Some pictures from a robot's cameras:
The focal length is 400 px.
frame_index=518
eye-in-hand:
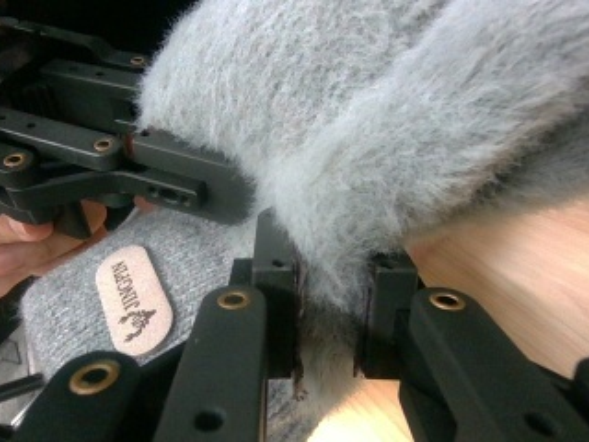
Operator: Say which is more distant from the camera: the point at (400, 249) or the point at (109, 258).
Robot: Probably the point at (109, 258).
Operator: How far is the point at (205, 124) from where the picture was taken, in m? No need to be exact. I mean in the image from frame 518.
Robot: Close to 0.11 m.
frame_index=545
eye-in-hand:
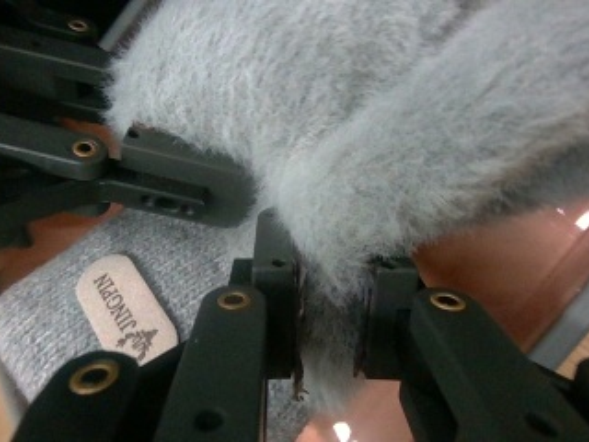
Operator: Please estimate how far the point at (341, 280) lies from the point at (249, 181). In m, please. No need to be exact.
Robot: I get 0.04 m.
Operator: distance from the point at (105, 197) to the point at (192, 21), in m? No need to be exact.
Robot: About 0.05 m apart.
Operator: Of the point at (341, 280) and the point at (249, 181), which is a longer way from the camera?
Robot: The point at (249, 181) is further away.
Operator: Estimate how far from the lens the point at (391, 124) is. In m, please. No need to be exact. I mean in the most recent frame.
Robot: Maybe 0.08 m.
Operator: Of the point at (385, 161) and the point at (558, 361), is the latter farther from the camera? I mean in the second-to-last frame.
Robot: Yes.
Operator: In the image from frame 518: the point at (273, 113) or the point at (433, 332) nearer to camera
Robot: The point at (433, 332), I think.
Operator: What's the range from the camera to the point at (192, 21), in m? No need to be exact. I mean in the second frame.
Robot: Somewhere near 0.10 m.
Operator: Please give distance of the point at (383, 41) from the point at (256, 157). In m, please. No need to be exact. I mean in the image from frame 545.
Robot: Around 0.04 m, point to point.
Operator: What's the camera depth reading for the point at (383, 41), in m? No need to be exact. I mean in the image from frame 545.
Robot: Maybe 0.09 m.
